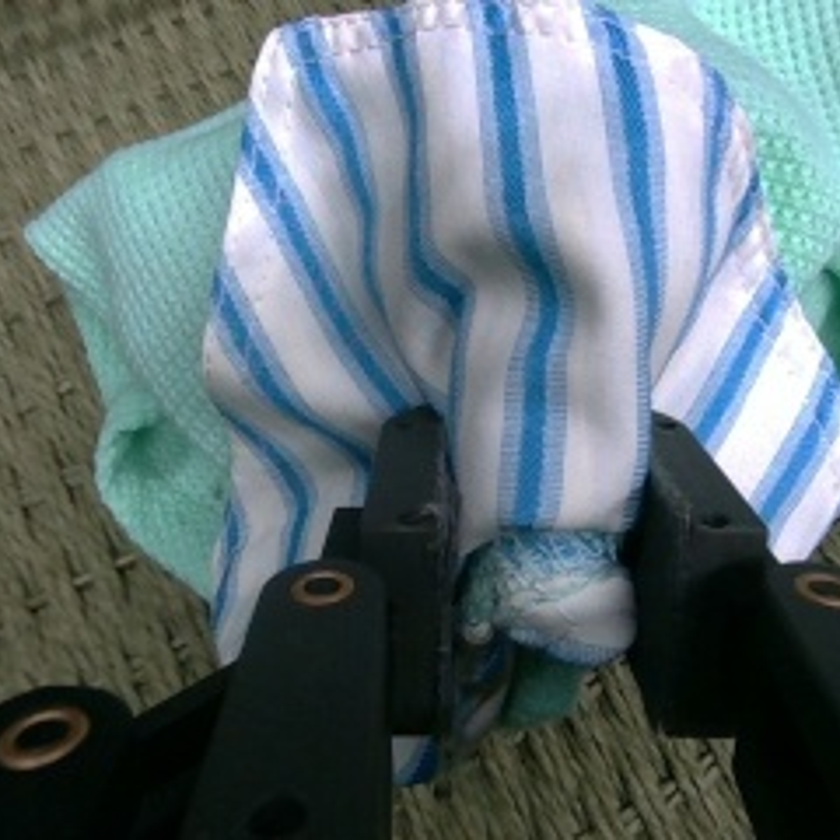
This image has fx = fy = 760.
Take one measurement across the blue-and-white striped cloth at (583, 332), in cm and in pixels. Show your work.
Real span ≈ 7.9 cm
Endpoints: (208, 332), (810, 332)
Span in pixels = 810 - 208 = 602 px
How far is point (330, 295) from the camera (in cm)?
9.8
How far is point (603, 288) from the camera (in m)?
0.084
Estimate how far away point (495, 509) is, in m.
0.086
